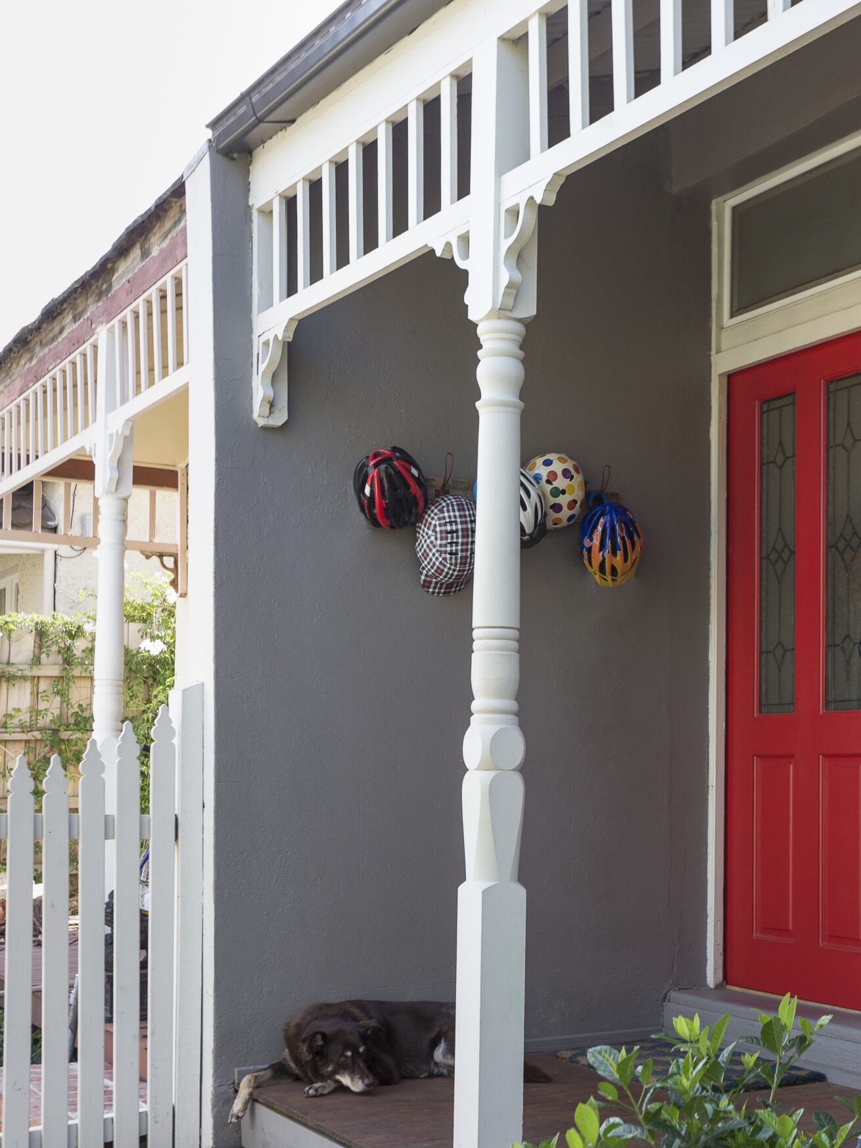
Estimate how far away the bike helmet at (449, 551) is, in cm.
511.3
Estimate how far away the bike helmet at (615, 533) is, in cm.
544.9
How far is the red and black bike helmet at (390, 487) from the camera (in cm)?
504.7
